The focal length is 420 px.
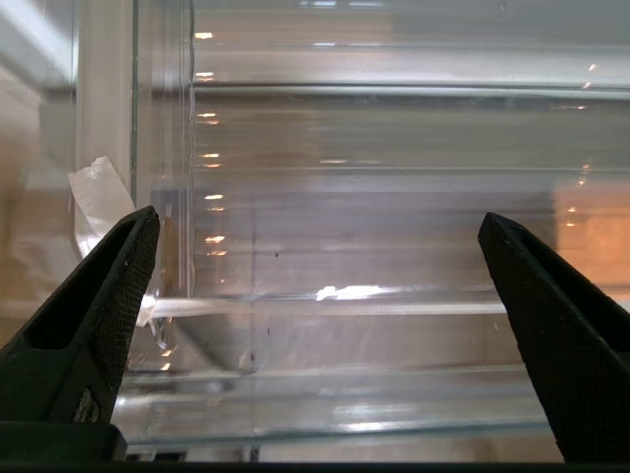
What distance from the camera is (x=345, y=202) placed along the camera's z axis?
0.29m

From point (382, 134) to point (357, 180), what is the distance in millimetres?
38

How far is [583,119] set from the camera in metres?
0.31

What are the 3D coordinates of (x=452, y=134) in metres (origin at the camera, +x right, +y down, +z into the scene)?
(0.096, -0.072, 0.305)

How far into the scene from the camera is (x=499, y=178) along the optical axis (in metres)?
0.31

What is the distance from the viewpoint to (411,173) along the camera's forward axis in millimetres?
302

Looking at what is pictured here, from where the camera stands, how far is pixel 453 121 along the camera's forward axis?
305mm

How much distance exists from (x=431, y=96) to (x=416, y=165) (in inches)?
1.94

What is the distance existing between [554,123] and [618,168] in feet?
0.18

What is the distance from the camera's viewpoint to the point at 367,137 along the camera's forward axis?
29.9cm

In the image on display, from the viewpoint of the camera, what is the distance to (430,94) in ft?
0.99

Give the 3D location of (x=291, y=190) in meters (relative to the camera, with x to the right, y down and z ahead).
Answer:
(-0.017, -0.032, 0.290)

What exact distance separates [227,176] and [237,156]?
0.052 ft

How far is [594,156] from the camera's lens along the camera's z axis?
31.4 cm

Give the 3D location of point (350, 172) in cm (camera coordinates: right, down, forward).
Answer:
(2.4, -4.5, 29.7)

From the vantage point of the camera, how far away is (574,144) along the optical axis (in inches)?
12.30

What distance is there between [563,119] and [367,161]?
14.5 centimetres

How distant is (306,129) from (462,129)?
0.365ft
